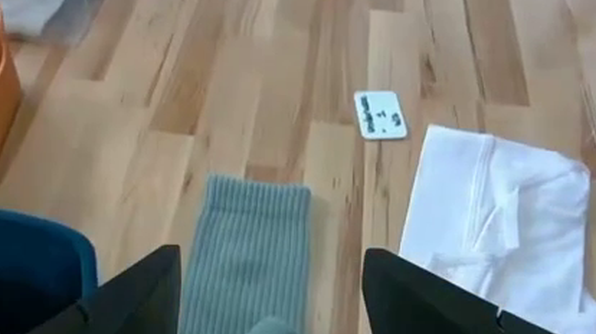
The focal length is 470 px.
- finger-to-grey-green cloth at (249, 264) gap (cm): 20.2
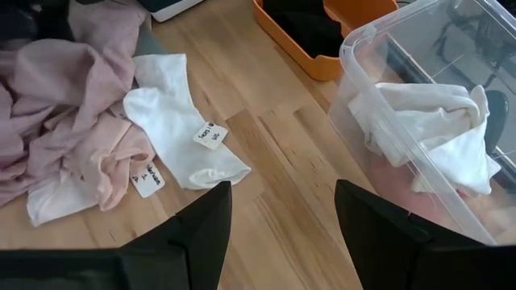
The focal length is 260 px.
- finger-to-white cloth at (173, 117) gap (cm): 29.5
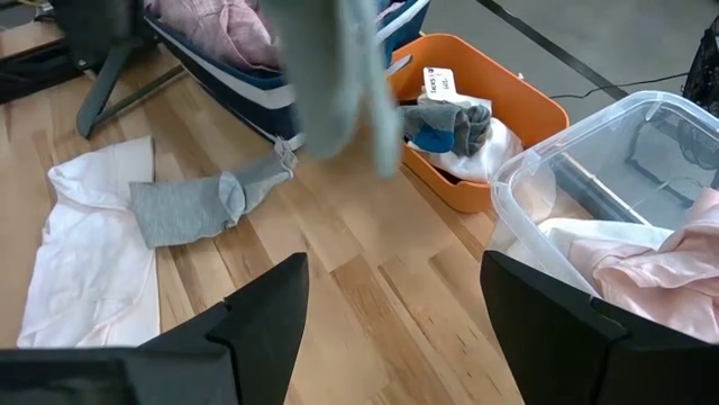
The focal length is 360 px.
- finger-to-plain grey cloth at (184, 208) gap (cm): 36.0
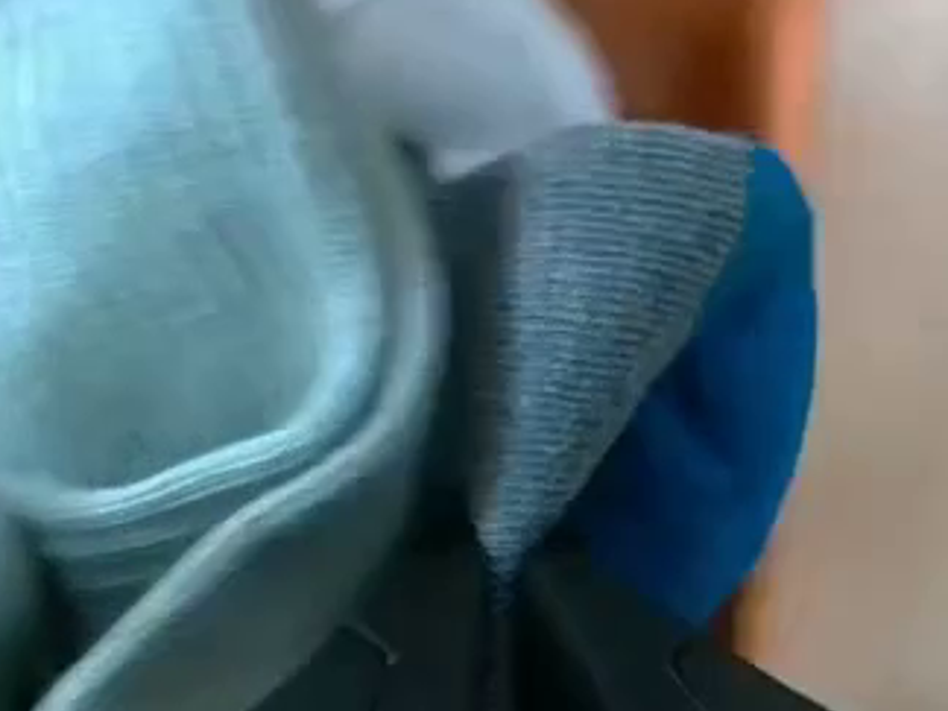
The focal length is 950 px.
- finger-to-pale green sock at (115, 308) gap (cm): 5.2
